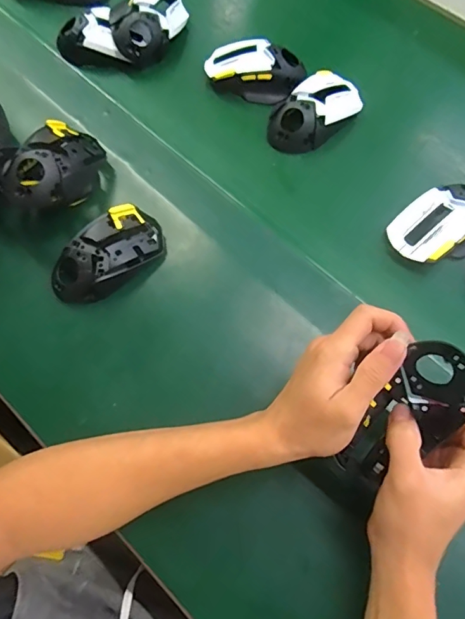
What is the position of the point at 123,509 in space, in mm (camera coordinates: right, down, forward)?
(-82, 150, 341)

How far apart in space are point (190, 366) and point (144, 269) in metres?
0.116

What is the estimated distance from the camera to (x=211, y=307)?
17.72 inches

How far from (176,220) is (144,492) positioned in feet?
0.881

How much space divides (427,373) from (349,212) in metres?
0.212

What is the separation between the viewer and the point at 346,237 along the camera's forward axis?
0.470m

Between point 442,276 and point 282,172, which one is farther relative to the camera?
point 282,172

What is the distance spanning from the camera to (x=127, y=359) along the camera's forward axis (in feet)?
1.425

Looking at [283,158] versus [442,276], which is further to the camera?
[283,158]

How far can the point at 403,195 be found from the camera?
49.0 cm

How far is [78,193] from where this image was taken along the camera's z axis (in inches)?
18.58

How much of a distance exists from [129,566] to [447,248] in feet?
1.522

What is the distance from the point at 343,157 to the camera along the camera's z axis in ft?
1.679

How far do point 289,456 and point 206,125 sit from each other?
387 mm

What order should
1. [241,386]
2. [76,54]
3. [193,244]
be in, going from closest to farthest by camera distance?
[241,386] → [193,244] → [76,54]

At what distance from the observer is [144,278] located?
0.467m

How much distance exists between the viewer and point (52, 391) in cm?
43.6

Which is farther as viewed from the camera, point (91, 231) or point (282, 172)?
point (282, 172)

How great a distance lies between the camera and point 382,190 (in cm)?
49.3

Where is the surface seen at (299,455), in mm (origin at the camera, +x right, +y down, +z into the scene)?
(48, 106, 328)

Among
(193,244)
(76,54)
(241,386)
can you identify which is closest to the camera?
(241,386)

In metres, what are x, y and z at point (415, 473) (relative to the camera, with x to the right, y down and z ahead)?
(0.121, 0.108, 0.297)
